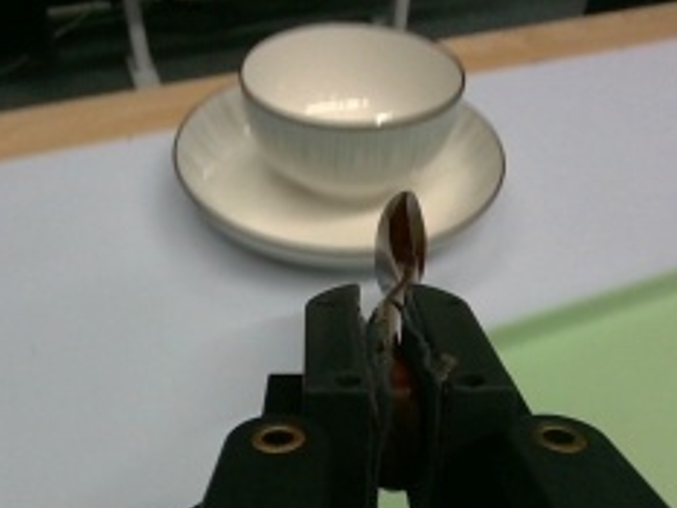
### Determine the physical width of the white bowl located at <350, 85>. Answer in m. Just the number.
0.100

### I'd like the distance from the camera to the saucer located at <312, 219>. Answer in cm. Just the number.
34.2

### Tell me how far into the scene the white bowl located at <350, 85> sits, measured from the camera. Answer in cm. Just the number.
36.4

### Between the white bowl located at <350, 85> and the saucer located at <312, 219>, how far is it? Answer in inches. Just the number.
3.4

